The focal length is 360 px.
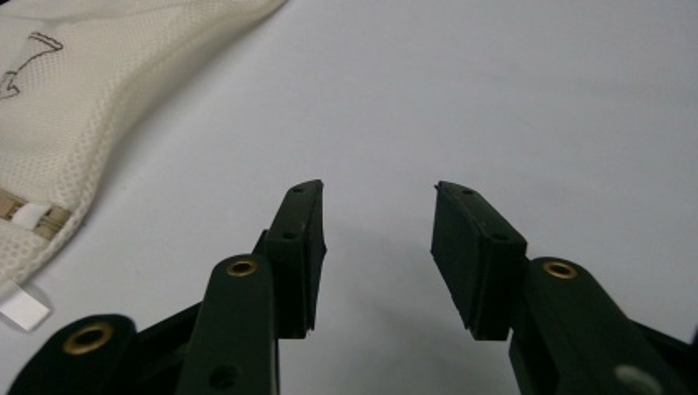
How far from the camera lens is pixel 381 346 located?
127 mm

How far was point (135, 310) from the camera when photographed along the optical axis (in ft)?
0.49

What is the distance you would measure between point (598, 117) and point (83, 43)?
14.09 inches

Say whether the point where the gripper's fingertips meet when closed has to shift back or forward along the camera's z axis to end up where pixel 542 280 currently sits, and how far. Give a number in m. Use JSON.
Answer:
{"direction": "back", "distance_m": 0.045}

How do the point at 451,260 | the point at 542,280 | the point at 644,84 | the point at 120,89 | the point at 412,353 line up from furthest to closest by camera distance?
the point at 120,89 → the point at 644,84 → the point at 412,353 → the point at 451,260 → the point at 542,280

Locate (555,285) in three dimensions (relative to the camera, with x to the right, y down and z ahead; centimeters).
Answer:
(3.8, 1.6, 6.5)

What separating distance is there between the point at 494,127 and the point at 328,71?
0.11 meters

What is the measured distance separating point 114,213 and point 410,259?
155 mm

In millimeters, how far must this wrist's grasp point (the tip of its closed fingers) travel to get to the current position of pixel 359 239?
44

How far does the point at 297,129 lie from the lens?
0.20 m

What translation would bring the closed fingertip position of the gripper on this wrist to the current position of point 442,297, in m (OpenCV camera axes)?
(0.026, 0.031, 0.022)

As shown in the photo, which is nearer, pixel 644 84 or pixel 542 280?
pixel 542 280

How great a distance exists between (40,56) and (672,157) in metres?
0.42

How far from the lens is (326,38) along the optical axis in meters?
0.26

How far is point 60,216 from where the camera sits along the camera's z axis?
7.33 inches

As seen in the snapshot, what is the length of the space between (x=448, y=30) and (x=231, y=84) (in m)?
0.15

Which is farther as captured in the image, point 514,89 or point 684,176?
point 514,89

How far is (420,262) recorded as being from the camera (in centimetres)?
14.4

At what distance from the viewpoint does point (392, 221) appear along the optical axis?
0.16 meters

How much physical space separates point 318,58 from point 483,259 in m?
0.21

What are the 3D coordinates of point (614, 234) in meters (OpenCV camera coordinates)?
(0.104, 0.015, 0.139)

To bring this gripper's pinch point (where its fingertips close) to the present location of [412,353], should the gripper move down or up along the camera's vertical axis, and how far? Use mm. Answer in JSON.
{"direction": "down", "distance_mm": 47}

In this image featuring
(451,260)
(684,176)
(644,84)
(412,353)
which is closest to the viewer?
(451,260)

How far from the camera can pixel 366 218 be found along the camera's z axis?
16.1cm

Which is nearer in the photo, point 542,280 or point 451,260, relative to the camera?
point 542,280

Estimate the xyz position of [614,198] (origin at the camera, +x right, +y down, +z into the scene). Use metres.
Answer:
(0.111, 0.000, 0.148)

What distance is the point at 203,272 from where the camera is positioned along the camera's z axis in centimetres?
15.7
